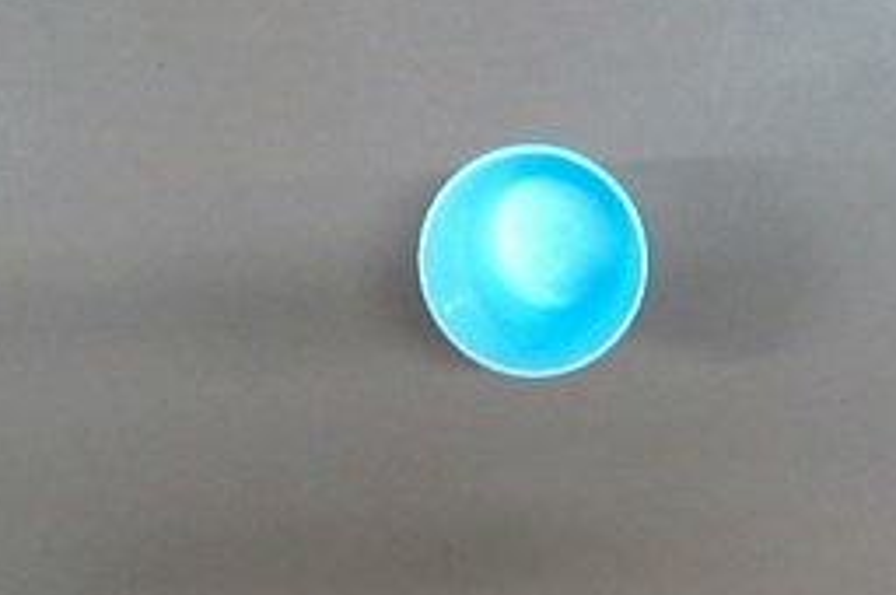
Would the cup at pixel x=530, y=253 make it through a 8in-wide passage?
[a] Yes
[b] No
a
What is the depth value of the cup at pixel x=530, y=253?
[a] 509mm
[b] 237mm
a
